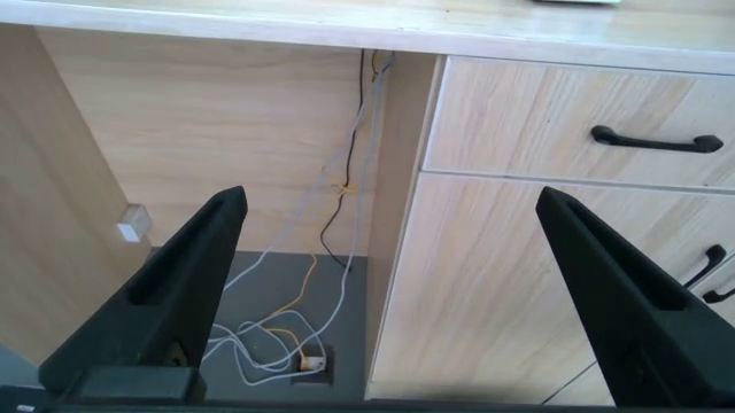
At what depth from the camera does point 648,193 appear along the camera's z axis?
1.417 feet

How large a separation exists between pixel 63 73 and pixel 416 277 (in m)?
0.94

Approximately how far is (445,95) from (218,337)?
1.07 meters

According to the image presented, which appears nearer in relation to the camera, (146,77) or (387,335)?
(387,335)

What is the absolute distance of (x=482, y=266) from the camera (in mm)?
544

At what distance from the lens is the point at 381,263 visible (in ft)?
2.34

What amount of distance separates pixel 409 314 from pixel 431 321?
46mm

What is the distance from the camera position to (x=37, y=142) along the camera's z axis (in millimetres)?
851

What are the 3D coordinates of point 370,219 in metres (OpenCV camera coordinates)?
(0.004, 0.006, 1.226)

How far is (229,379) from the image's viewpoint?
43.32 inches

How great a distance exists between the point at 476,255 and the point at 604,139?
0.710 ft

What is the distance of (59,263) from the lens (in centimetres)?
93.6

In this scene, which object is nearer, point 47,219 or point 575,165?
point 575,165

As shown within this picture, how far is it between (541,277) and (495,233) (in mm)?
131

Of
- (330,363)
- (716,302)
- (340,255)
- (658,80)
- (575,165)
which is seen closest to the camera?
(658,80)

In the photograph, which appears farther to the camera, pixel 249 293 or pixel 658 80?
pixel 249 293

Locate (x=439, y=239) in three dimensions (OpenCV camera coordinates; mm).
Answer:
(90, 27, 499)

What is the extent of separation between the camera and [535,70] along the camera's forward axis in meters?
0.33

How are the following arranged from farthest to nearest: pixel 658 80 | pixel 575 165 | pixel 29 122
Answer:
pixel 29 122 → pixel 575 165 → pixel 658 80

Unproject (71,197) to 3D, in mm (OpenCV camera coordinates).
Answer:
(-734, -52, 957)

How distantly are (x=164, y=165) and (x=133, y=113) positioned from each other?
0.17 m

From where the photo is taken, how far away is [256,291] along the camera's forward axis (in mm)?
1264

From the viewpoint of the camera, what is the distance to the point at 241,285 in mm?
1278
